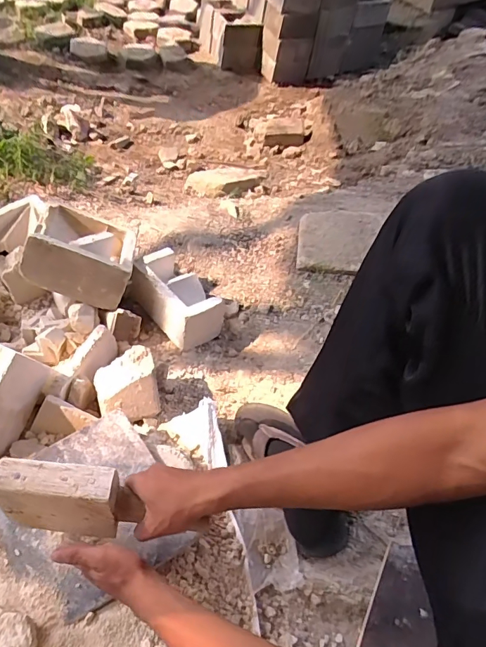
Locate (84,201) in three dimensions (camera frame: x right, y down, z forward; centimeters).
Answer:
(-45.8, -33.4, 123.8)

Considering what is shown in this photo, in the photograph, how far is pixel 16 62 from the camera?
219.4cm

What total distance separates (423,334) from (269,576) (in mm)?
400

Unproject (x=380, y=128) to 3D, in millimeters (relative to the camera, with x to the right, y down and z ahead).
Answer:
(473, -691, 1831)

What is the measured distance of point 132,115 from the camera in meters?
2.175

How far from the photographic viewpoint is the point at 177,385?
83.0cm

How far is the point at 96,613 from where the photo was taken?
19.15 inches

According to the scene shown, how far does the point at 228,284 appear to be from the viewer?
104.1 centimetres

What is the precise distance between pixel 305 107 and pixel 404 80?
567mm

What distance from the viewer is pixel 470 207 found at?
0.449 m

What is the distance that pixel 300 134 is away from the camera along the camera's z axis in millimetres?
2103

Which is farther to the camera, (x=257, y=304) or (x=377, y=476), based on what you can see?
(x=257, y=304)

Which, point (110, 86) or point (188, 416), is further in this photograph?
point (110, 86)

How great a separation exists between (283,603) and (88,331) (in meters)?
0.587

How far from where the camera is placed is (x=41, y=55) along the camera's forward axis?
2.250 metres

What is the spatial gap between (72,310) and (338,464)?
62.8cm

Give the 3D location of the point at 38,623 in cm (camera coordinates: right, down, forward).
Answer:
(-25.0, 37.0, 45.7)

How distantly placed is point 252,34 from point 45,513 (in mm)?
2732

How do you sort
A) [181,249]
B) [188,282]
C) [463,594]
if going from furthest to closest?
1. [181,249]
2. [188,282]
3. [463,594]

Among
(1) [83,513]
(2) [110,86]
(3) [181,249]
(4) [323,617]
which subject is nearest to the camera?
(1) [83,513]

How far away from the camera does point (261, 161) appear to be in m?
1.924

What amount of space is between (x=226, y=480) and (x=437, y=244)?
301mm

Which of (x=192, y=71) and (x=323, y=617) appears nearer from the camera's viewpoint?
(x=323, y=617)
